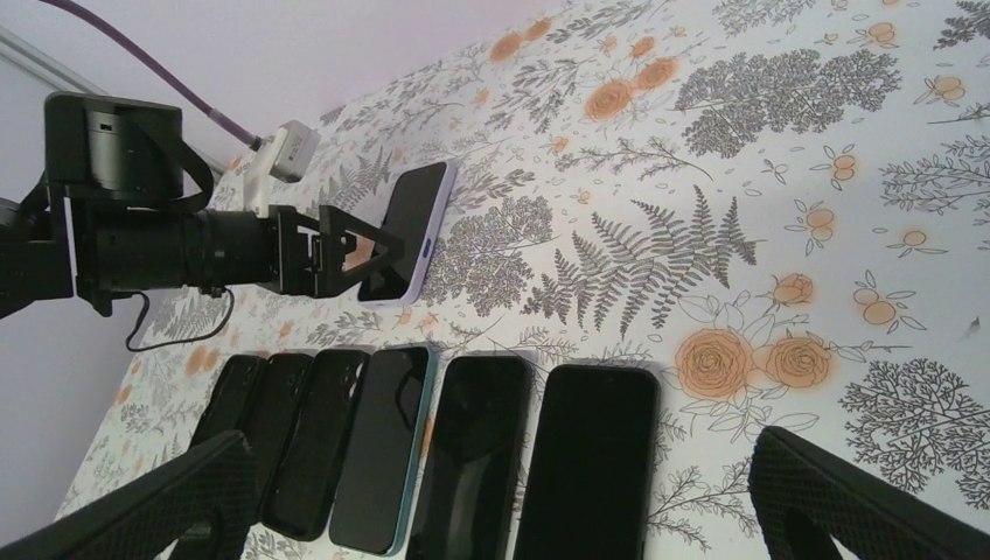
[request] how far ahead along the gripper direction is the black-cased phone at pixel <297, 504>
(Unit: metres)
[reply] The black-cased phone at pixel <297, 504> is 0.210 metres ahead.
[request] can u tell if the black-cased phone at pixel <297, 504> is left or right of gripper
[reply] Left.
